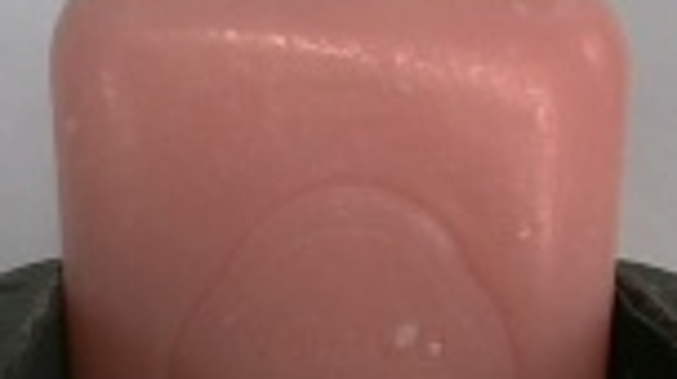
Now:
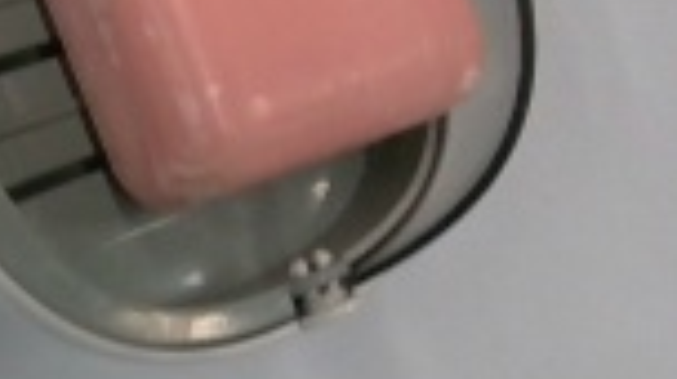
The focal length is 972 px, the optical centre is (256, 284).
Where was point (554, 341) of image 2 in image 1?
out of view
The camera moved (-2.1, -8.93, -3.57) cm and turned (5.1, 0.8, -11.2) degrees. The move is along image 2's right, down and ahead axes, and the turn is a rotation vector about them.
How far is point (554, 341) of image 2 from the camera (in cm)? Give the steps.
Same point in image 1: out of view, so can't triangulate
Depth by eye ≈ 18.4 cm
